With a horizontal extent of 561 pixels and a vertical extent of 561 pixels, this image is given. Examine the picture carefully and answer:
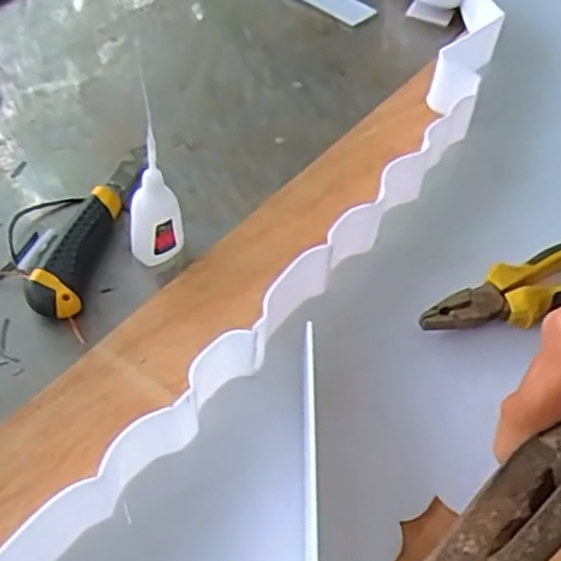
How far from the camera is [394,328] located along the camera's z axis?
51.7 centimetres

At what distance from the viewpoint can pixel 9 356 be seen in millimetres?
495

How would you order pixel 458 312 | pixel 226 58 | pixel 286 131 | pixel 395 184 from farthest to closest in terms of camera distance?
pixel 226 58
pixel 286 131
pixel 395 184
pixel 458 312

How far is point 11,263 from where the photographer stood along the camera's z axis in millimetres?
543

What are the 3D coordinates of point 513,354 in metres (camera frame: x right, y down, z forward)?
(0.168, 0.054, 0.509)

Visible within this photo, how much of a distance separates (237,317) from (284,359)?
0.052 m

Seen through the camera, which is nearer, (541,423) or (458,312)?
(541,423)

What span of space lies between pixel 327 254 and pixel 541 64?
76.7 centimetres

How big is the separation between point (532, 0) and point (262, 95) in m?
0.520

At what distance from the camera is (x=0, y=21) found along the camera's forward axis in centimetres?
76.8

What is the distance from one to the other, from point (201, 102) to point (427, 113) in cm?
22.5

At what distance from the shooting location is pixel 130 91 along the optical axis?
0.710 m

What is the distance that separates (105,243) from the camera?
1.842 ft

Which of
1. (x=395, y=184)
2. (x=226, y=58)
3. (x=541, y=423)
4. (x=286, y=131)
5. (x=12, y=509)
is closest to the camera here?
(x=541, y=423)

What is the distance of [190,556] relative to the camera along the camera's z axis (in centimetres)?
39.8

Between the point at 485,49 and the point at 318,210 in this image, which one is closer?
the point at 318,210

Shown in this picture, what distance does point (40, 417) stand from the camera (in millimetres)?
442

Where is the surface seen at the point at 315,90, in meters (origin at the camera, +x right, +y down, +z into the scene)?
(0.036, -0.196, 0.737)

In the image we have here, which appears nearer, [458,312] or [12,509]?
[12,509]

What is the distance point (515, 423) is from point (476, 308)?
18.1 cm

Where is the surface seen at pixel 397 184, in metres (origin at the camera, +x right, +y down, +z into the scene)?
(0.093, -0.077, 0.567)

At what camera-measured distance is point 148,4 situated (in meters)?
0.827

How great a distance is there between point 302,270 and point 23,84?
399 mm
